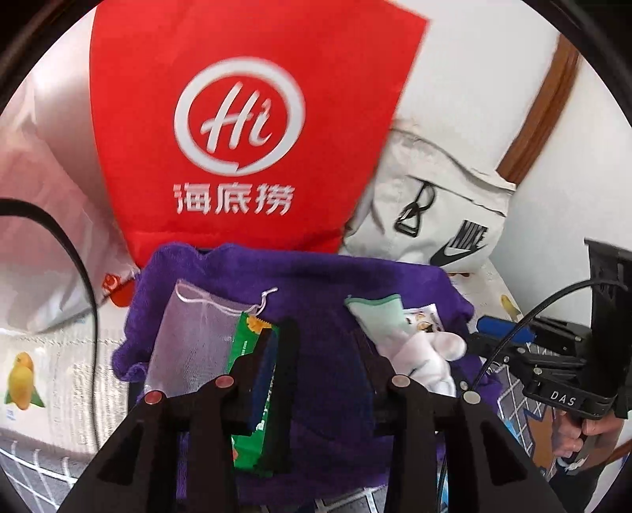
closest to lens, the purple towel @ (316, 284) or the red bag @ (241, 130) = The red bag.
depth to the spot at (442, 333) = 18.5 centimeters.
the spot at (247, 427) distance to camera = 6.3 centimeters.
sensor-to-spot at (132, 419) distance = 5.1 centimeters.
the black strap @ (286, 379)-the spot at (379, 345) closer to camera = The black strap @ (286, 379).
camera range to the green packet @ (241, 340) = 17.9 centimeters.
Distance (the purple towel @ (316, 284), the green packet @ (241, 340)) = 10.1 centimeters.
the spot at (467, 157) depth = 26.7 centimeters.
